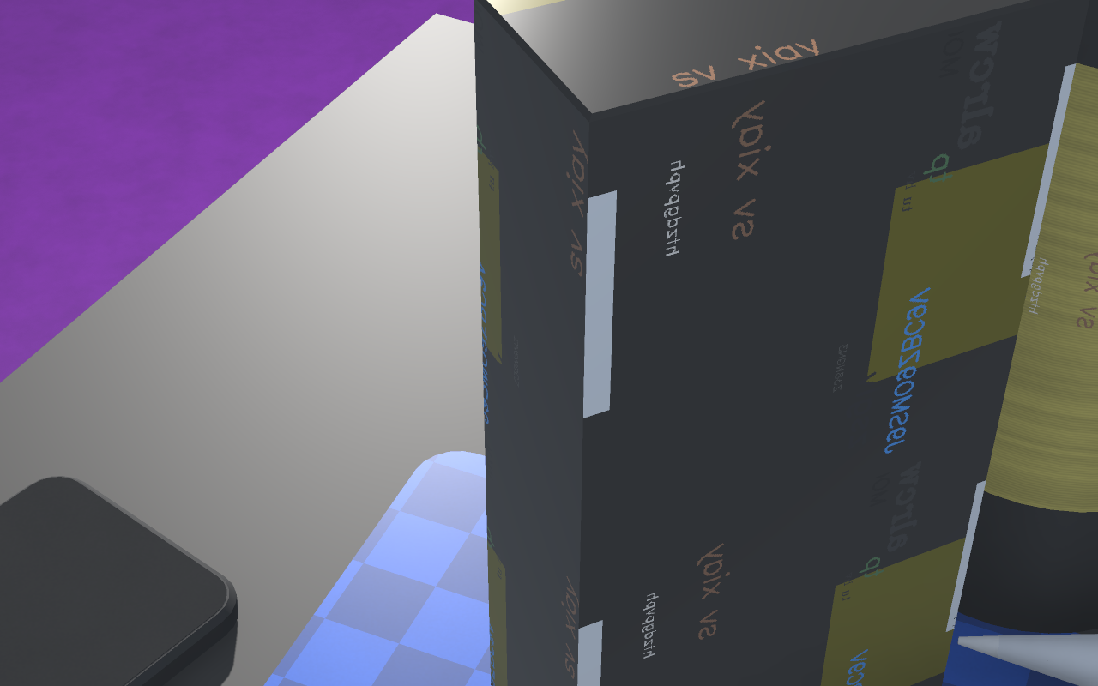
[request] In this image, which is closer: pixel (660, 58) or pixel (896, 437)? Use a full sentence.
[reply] Depth-wise, of pixel (660, 58) and pixel (896, 437), the nearer is pixel (660, 58).
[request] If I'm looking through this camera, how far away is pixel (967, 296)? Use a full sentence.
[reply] The depth at pixel (967, 296) is 0.317m.
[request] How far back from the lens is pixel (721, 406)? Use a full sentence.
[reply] Pixel (721, 406) lies at roughly 0.305m from the camera.
